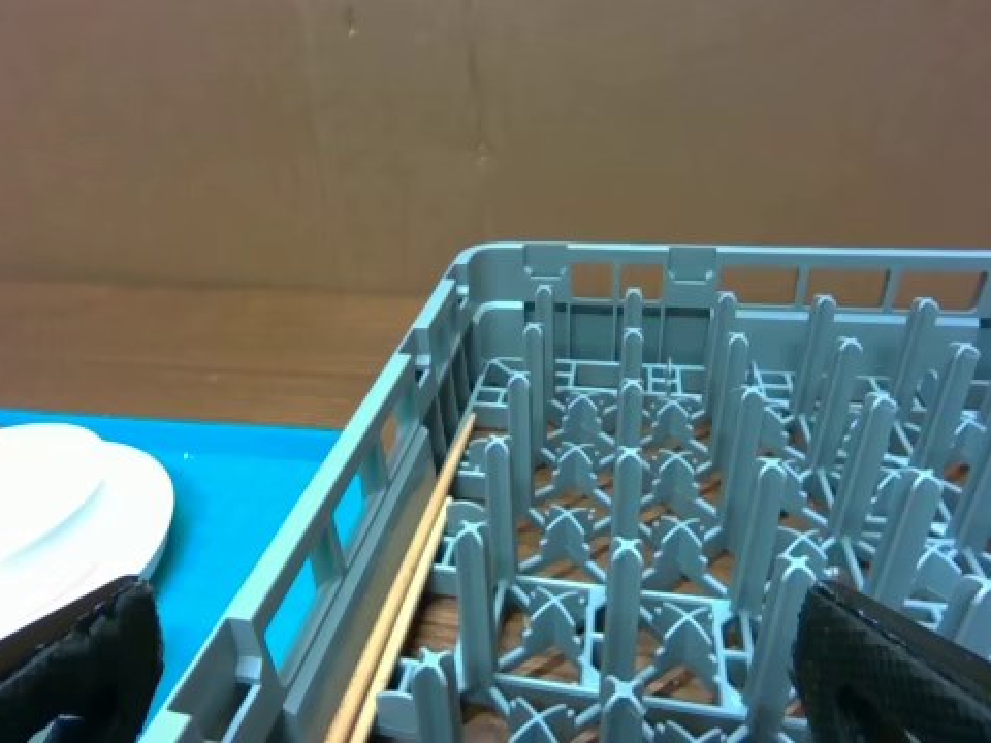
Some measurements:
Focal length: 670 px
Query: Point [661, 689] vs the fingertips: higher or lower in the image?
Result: Lower.
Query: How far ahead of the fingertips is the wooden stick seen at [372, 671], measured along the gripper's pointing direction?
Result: 11.3 cm.
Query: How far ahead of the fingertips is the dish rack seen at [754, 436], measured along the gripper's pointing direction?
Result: 18.9 cm.
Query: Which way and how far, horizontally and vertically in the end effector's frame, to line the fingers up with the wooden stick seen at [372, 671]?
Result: 4.0 cm left / 14.1 cm down.
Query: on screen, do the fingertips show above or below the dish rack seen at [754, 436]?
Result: Below.
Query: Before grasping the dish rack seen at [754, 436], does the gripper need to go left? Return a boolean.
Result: False
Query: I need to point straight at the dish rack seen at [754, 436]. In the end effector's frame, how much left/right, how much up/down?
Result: 12.4 cm right / 8.1 cm down.
